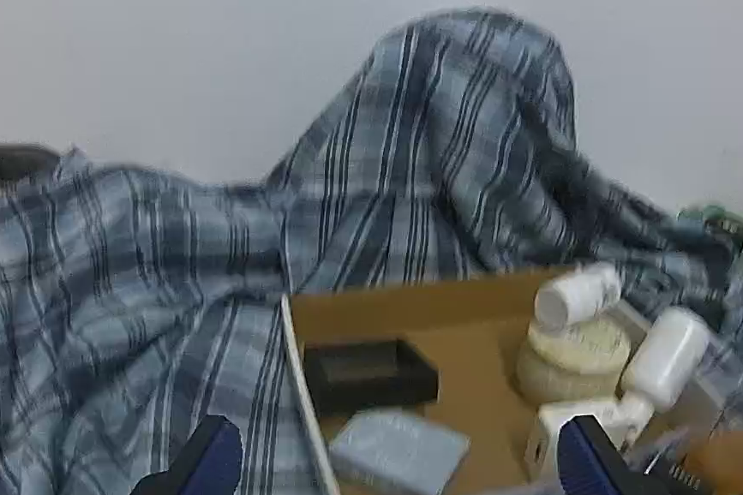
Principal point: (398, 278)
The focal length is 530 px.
Determine the 3D coordinates of the white bottle in the camera frame, defined as x right, y down, z forward, and express them in inches.
Answer: (6.2, 1.7, 11.3)
